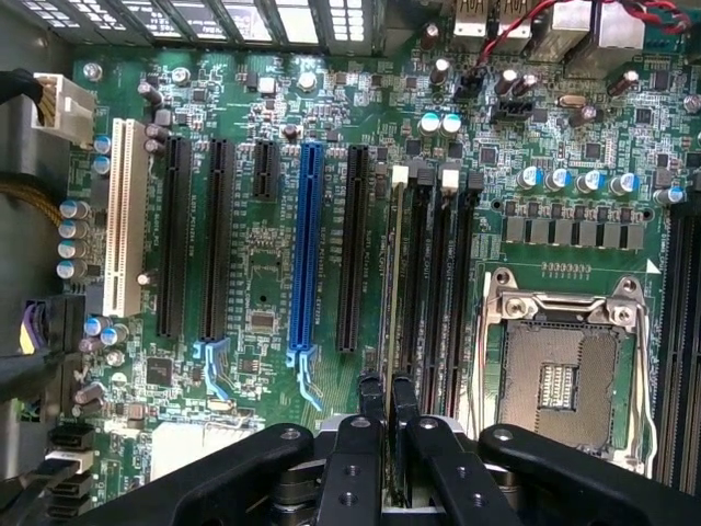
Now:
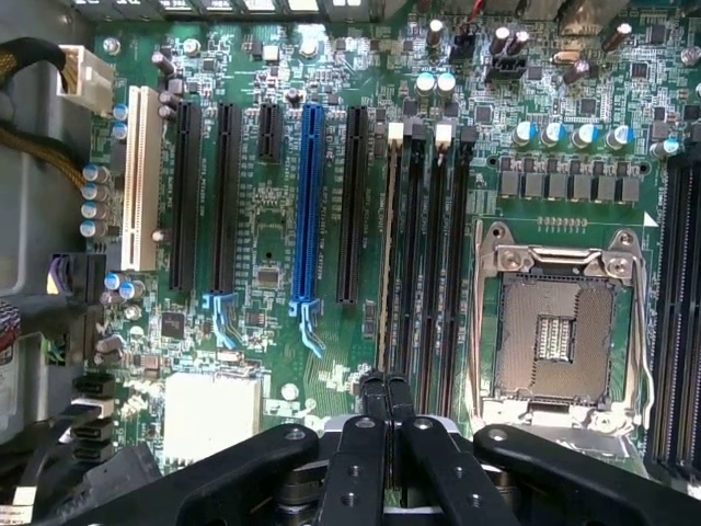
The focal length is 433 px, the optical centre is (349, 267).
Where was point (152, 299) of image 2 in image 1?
[137, 344]
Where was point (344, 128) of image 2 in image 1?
[344, 167]
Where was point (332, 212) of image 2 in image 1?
[330, 253]
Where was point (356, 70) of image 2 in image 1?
[357, 106]
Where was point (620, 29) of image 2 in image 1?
[627, 75]
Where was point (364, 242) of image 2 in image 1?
[364, 286]
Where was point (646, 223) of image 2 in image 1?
[649, 269]
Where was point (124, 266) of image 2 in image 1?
[106, 312]
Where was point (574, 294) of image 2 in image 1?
[578, 341]
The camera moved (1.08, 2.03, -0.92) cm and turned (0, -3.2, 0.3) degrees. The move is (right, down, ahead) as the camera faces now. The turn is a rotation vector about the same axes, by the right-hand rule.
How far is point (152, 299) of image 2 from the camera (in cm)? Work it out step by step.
In image 1: (137, 344)
Lens distortion: small
Without the rotation = (137, 344) rotated by (0, 3.2, -0.3) degrees = (167, 343)
Shift in y = 343 - 299 = 44 px
Pixels from centre = 343 - 267 = 76 px
Depth = (focal length · move down - pixels from centre · move ahead) / shift = (433 · 2.03 - 76 · (-0.92)) / 44 = (878.99 - (-69.92)) / 44 = 948.91 / 44 = 21.6 cm
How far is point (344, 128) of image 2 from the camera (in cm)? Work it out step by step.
In image 1: (344, 167)
Lens distortion: small
Without the rotation = (344, 167) rotated by (0, 3.2, -0.3) degrees = (368, 167)
Shift in y = 167 - 128 = 39 px
Pixels from centre = 167 - 267 = -100 px
Depth = (focal length · move down - pixels from centre · move ahead) / shift = (433 · 2.03 - (-100) · (-0.92)) / 39 = (878.99 - 92) / 39 = 786.99 / 39 = 20.2 cm
